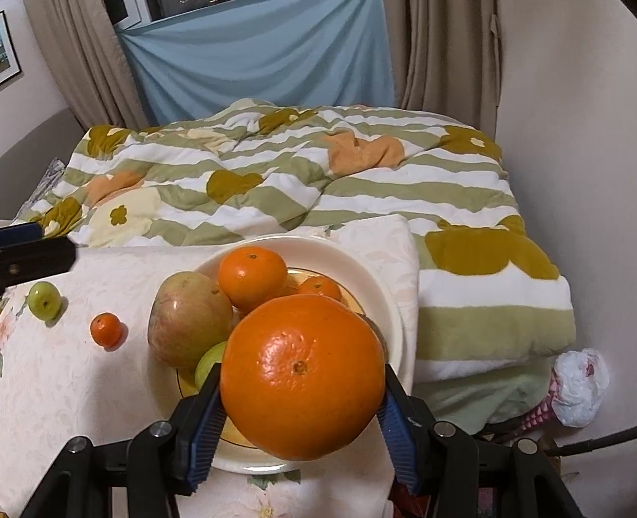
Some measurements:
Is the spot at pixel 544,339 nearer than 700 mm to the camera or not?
Yes.
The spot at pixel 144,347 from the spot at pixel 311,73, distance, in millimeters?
1393
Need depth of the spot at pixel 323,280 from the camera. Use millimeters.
231
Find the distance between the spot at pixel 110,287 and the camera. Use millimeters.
307
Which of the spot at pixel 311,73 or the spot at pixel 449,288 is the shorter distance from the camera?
spot at pixel 449,288
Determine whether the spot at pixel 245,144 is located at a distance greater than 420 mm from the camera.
Yes.
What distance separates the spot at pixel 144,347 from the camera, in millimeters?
244
